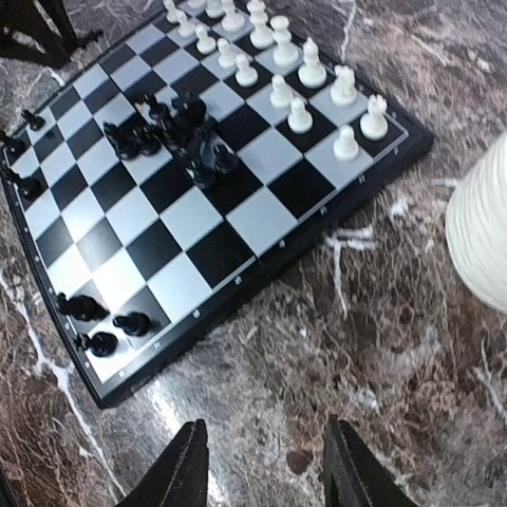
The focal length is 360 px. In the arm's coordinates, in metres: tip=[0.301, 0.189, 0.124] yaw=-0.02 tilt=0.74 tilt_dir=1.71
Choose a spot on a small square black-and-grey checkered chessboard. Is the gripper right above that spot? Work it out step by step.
Small square black-and-grey checkered chessboard: pixel (120, 232)
Where the gripper would land: (295, 396)
Offset right in the picture ≈ -0.114 m
Offset up in the picture ≈ 0.104 m
Picture right, in the arm's axes = (cos(yaw), sin(yaw)) = (cos(-0.02), sin(-0.02)) = (1.000, -0.020)
Picture up, in the arm's axes = (-sin(yaw), cos(yaw)) = (0.020, 1.000)
Move = offset right * picture right + offset up * picture up = -0.114 * (1.000, -0.020) + 0.104 * (0.020, 1.000) = (-0.112, 0.106) m
New position = tip + move = (0.301, 0.189) + (-0.112, 0.106) = (0.189, 0.295) m
Length of the move = sqrt((-0.112)^2 + 0.106^2) = 0.154 m
Lined up (within 0.02 m)? 0.154 >= 0.02, so no
